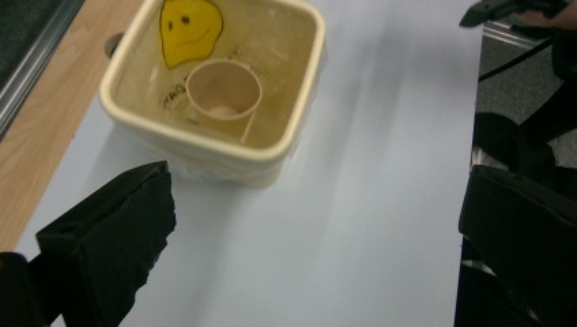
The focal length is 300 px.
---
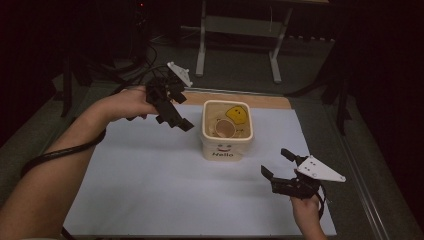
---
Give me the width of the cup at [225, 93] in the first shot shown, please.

3.3 in

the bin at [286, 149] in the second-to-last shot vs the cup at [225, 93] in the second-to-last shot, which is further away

the cup

